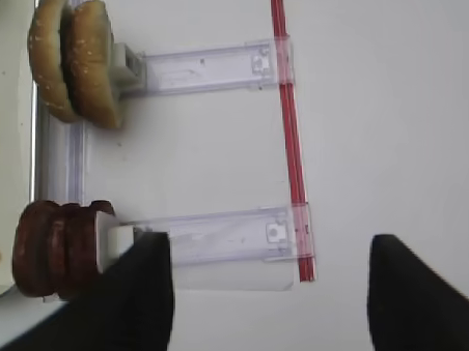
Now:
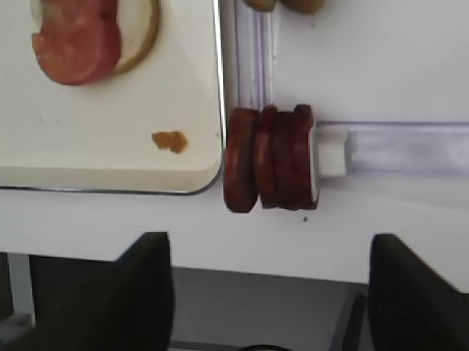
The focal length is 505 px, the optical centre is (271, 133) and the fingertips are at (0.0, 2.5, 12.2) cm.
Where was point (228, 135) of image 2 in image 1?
[22, 218]
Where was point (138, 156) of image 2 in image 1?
out of view
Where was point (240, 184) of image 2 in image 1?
[31, 264]
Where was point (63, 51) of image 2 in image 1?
out of view
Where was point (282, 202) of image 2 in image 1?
[78, 286]
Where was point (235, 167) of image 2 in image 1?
[24, 242]
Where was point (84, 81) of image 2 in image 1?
out of view
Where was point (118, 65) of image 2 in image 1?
out of view
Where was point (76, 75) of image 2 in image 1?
out of view
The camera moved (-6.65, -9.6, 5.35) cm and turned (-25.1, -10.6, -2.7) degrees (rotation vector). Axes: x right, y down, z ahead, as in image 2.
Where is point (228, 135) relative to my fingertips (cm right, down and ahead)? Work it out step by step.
Match in image 1: (22, 218)
Lens distortion: small
Without the rotation = (22, 218) rotated by (25.1, 10.6, 2.7) degrees = (127, -16)
Shift in y = -16 − 135 = -151 px
Pixels from centre = -16 − 133 = -149 px
Depth = (focal length × move down − pixels from centre × move ahead) / shift = (505 × (-9.6) − (-149) × 5.35) / (-151) = (-4848 − (-797.15)) / (-151) = -4050.85 / (-151) = 26.8 cm
Right of the camera = (x − centre x) × depth / focal length = (228 − 271) × 26.8 / 505 = -2.3 cm
Down from the camera = (y − centre y) × depth / focal length = (135 − 133) × 26.8 / 505 = 0.1 cm
Offset = (right, down, depth) − fingertips = (-2.3, 0.1, 26.8) − (0.0, 2.5, 12.2) = (-2.3, -2.4, 14.6) cm
Between the fingers? no
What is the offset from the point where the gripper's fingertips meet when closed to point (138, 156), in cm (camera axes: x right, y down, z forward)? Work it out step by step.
Match in image 1: out of view, so can't triangulate
Estimated depth ≈ 35.3 cm
Right of the camera = (x − centre x) × depth / focal length = (138 − 271) × 35.3 / 505 = -9.3 cm
Down from the camera = (y − centre y) × depth / focal length = (156 − 133) × 35.3 / 505 = 1.6 cm
Offset = (right, down, depth) − fingertips = (-9.3, 1.6, 35.3) − (0.0, 2.5, 12.2) = (-9.3, -0.9, 23.1) cm
Between the fingers? no
